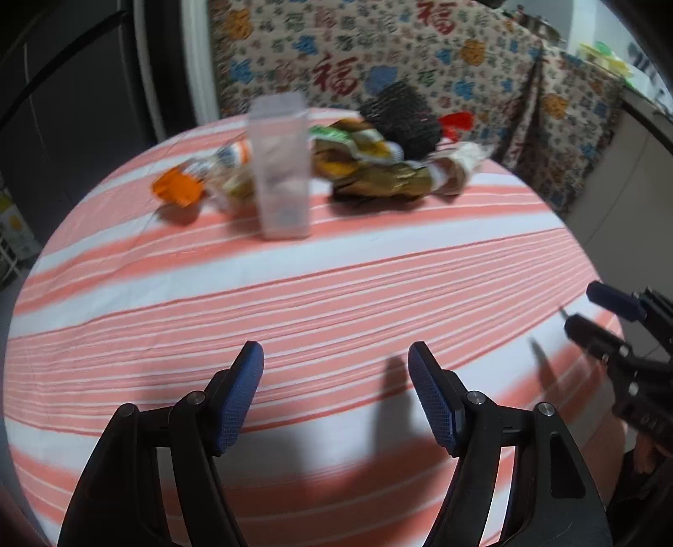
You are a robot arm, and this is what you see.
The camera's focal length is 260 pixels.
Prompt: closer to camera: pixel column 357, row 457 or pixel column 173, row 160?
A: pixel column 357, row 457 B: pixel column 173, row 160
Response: A: pixel column 357, row 457

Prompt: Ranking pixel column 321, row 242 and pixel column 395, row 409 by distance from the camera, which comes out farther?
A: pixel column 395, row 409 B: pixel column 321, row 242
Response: B: pixel column 321, row 242

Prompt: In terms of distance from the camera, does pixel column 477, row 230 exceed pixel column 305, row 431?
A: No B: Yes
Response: B: Yes

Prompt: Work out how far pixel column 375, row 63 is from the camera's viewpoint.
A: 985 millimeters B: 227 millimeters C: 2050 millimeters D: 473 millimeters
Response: D: 473 millimeters

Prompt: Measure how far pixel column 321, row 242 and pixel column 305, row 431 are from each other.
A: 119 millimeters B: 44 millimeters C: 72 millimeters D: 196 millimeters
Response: A: 119 millimeters

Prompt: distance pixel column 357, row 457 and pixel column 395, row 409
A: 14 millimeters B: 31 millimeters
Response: B: 31 millimeters

